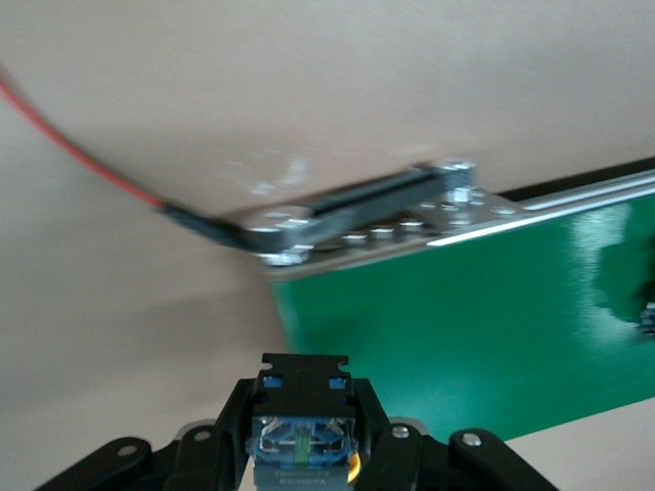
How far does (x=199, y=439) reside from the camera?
0.113 m

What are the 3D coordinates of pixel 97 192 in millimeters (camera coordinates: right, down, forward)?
(-129, -32, 218)

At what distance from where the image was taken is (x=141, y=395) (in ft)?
0.896

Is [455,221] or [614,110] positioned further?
[614,110]

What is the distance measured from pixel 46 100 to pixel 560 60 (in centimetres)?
28.7

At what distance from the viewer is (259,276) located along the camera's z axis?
0.256 meters

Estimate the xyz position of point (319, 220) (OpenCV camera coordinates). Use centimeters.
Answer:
(-0.5, -1.4, 18.3)

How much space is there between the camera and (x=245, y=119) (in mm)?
218

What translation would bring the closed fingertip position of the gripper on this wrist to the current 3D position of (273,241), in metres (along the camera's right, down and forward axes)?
(-0.015, -0.066, 0.014)

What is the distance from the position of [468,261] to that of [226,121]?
0.486 ft

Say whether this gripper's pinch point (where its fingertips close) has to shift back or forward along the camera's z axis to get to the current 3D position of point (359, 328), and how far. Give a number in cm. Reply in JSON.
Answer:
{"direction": "forward", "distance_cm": 3.8}

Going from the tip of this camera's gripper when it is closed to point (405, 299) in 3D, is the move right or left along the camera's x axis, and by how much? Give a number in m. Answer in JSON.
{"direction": "right", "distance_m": 0.048}

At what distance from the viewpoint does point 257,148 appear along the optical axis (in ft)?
0.738

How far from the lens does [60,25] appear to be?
0.187 m

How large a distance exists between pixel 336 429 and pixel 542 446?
0.346 metres

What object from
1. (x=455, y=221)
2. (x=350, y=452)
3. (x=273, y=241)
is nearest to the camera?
(x=350, y=452)

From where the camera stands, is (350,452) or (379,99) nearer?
(350,452)

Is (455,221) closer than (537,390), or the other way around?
(455,221)

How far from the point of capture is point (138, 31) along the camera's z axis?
0.193 metres

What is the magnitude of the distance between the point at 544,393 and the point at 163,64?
0.938 feet

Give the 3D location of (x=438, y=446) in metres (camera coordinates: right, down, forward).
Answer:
(0.031, 0.056, 0.112)

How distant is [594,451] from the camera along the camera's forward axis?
15.60 inches

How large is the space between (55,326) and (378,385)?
0.199m

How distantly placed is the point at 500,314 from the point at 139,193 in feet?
0.689

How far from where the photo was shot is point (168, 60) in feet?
0.658

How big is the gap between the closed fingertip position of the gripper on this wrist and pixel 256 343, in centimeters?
11.8

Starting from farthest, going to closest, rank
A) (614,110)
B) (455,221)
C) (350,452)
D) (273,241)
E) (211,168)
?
(614,110), (211,168), (455,221), (273,241), (350,452)
